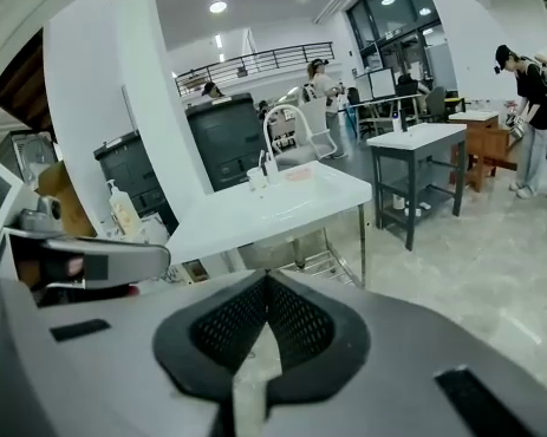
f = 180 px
(1) Can you measure the surface at 333,56 to the surface at 279,178?
[a] 7.2 meters [b] 1.1 meters [c] 2.0 meters [d] 3.8 meters
Solution: a
(2) Camera-to-surface at 362,193 range?
[a] 0.2 meters [b] 0.5 meters
Solution: b
(3) Find which of the surface at 279,178 and the surface at 225,118 lies farther from the camera.
[a] the surface at 225,118 [b] the surface at 279,178
Solution: a
(4) Of the two, the surface at 401,245 and the surface at 299,25, which is closest to the camera?
[a] the surface at 401,245 [b] the surface at 299,25
Solution: a
(5) In terms of depth, which comes first from the camera: the surface at 333,56 or the surface at 114,96?
[a] the surface at 333,56 [b] the surface at 114,96
Solution: b
(6) Could you tell me how far apart the surface at 225,118 and the surface at 114,96 really are?
[a] 1.1 meters [b] 1.6 meters
Solution: b
(7) Please estimate how far the surface at 362,193 lies from the surface at 401,245.
[a] 1.0 meters [b] 2.0 meters
Solution: a
